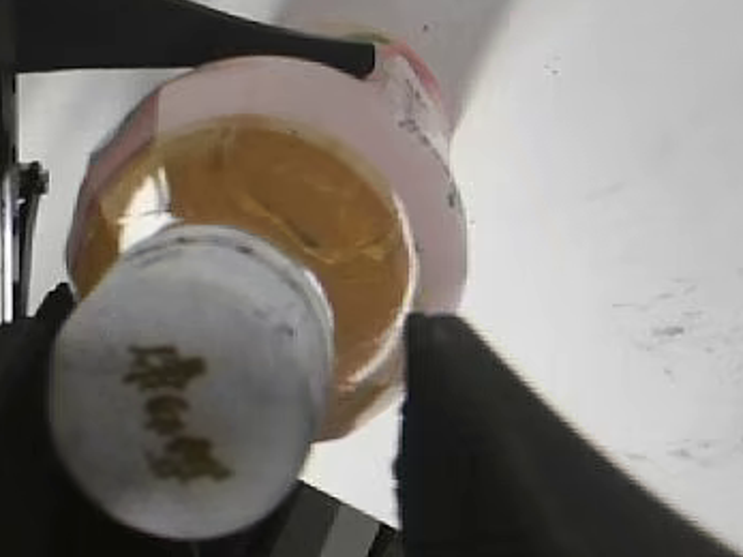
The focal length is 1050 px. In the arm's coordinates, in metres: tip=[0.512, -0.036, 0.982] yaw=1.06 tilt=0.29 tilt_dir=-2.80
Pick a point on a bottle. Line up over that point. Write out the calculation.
Bottle: pixel (270, 215)
Where the gripper would land: (230, 396)
Offset right in the image ~ 0.000 m
Offset up in the image ~ 0.014 m
Image right, in the arm's axes = (cos(yaw), sin(yaw)) = (cos(1.06), sin(1.06)) = (0.489, 0.872)
Image up, in the arm's axes = (-sin(yaw), cos(yaw)) = (-0.872, 0.489)
Move = offset right * image right + offset up * image up = 0.000 * (0.489, 0.872) + 0.014 * (-0.872, 0.489) = (-0.012, 0.007) m
Goal = tip + move = (0.512, -0.036) + (-0.012, 0.007) = (0.500, -0.029) m
Distance to move = sqrt((-0.012)**2 + 0.007**2) = 0.014 m
Already lined up (within 0.02 m)? 0.014 < 0.02, so yes
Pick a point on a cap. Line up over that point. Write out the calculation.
Cap: pixel (195, 360)
Where the gripper would land: (230, 396)
Offset right in the image ~ -0.001 m
Offset up in the image ~ 0.010 m
Image right, in the arm's axes = (cos(yaw), sin(yaw)) = (cos(1.06), sin(1.06)) = (0.489, 0.872)
Image up, in the arm's axes = (-sin(yaw), cos(yaw)) = (-0.872, 0.489)
Move = offset right * image right + offset up * image up = -0.001 * (0.489, 0.872) + 0.010 * (-0.872, 0.489) = (-0.009, 0.004) m
Goal = tip + move = (0.512, -0.036) + (-0.009, 0.004) = (0.503, -0.032) m
Distance to move = sqrt((-0.009)**2 + 0.004**2) = 0.010 m
Already lined up (within 0.02 m)? 0.010 < 0.02, so yes
